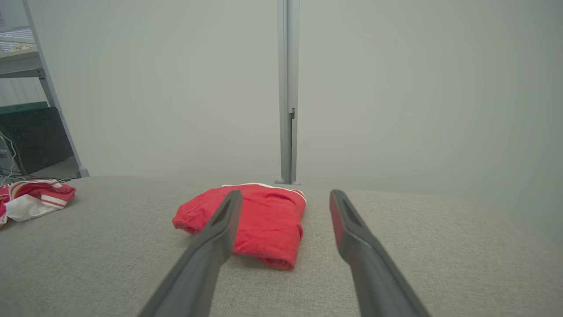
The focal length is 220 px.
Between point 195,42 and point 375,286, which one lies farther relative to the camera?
point 195,42

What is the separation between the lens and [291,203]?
1.003ft

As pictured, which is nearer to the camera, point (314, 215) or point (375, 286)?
point (375, 286)

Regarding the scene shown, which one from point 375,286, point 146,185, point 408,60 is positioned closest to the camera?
point 375,286

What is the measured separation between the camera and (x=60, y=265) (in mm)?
261

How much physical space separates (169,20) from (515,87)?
104.0 centimetres

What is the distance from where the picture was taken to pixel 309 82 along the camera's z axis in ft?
2.19

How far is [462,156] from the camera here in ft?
2.13

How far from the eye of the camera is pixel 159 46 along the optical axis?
0.72 meters

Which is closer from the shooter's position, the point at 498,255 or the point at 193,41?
the point at 498,255

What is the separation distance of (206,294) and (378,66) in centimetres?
71.4

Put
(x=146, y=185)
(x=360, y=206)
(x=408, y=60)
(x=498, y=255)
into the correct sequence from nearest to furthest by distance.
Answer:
(x=498, y=255) → (x=360, y=206) → (x=146, y=185) → (x=408, y=60)

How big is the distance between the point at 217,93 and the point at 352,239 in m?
0.78

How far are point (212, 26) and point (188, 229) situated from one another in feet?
2.21

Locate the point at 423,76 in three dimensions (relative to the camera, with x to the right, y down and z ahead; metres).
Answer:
(0.399, -0.279, 0.598)

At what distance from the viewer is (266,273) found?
0.25 m

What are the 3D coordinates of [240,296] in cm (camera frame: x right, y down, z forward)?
(-4.2, 12.3, 22.0)

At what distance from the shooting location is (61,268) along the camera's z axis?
0.840 feet

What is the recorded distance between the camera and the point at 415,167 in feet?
2.27

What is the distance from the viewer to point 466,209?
0.39m

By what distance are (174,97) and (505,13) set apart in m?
1.00

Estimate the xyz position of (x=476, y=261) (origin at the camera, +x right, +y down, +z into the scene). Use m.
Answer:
(0.243, 0.107, 0.262)

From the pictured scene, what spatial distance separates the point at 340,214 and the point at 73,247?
0.38m
